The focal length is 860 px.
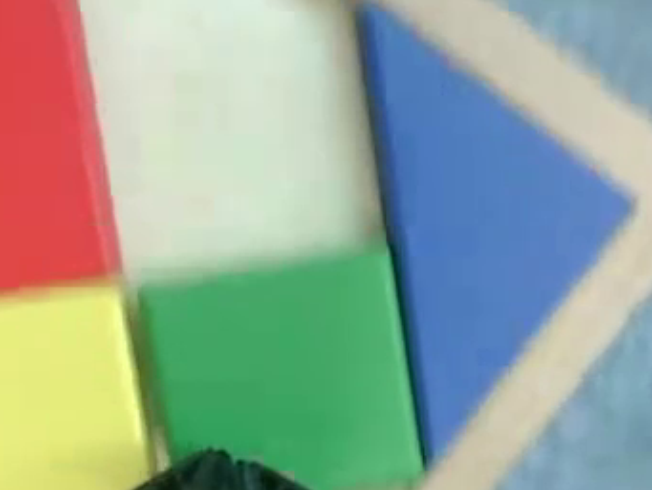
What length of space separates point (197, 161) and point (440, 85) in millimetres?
34

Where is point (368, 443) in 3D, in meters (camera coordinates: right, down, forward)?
(0.006, 0.027, 0.115)

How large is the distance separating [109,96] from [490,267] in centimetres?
5.6

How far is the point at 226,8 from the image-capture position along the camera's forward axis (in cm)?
11.8

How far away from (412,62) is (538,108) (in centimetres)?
1.8

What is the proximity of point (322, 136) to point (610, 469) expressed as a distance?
6.5 centimetres

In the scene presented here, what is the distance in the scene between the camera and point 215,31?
11.8cm

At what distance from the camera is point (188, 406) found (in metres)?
0.11

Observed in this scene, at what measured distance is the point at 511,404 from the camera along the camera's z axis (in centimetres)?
11.8

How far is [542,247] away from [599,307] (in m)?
0.01

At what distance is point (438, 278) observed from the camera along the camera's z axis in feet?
0.38

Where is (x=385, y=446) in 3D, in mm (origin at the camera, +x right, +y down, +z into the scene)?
(8, 27, 115)

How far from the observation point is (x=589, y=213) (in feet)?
0.39

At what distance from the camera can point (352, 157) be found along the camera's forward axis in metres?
0.12

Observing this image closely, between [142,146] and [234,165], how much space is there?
13 millimetres

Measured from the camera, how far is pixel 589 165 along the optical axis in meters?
0.12

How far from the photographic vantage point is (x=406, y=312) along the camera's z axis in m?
0.12

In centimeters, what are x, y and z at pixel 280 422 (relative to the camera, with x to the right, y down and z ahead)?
(-0.6, 2.4, 11.4)
